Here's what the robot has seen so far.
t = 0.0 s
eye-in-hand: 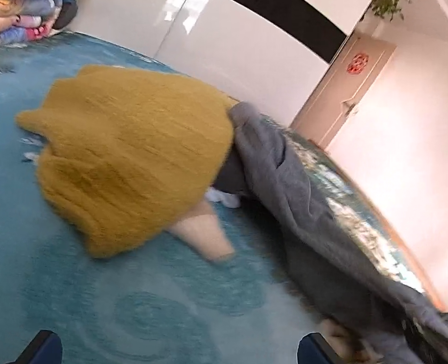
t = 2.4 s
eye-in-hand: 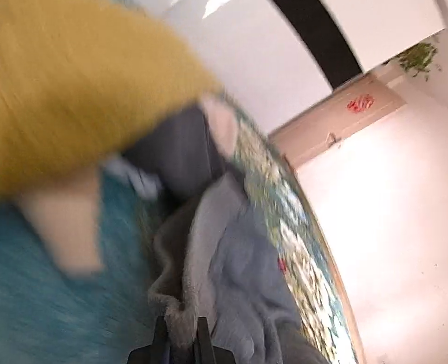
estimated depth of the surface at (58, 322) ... 0.1 m
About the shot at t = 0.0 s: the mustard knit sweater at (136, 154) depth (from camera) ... 0.3 m
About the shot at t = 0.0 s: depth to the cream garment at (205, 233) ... 0.3 m
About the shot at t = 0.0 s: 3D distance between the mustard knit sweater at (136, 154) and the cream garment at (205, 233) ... 0.1 m
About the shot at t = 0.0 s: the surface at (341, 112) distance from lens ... 3.1 m
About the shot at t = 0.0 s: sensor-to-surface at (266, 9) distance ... 1.5 m
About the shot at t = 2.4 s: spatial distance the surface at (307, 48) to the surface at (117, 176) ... 1.7 m
